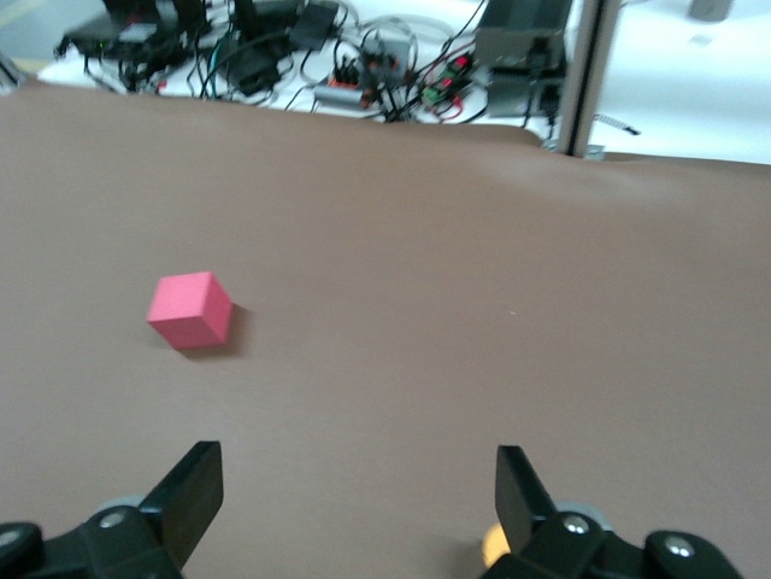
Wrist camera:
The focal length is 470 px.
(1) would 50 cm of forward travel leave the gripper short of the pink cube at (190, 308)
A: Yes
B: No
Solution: B
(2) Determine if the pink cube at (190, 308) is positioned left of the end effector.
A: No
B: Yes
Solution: B
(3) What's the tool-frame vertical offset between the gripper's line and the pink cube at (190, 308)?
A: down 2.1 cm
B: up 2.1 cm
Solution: B
